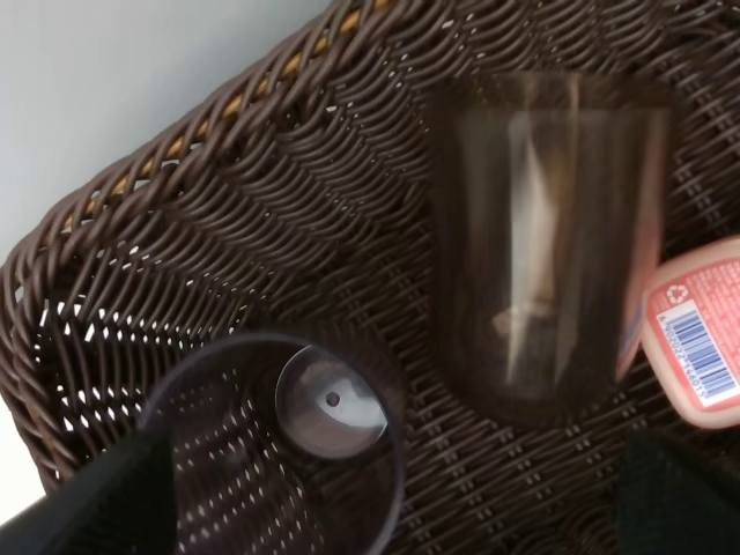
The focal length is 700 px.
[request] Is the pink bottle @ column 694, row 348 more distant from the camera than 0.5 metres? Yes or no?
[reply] No.
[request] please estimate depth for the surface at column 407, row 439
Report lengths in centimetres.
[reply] The depth is 26.5 centimetres.
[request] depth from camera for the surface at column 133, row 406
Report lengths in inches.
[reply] It's 9.2 inches away.
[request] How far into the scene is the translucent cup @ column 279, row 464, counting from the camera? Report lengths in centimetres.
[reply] Roughly 26.9 centimetres from the viewpoint.
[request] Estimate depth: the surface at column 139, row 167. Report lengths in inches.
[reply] The surface at column 139, row 167 sits about 8.1 inches away.
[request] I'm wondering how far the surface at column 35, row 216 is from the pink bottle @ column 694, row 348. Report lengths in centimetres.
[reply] They're about 25.2 centimetres apart.
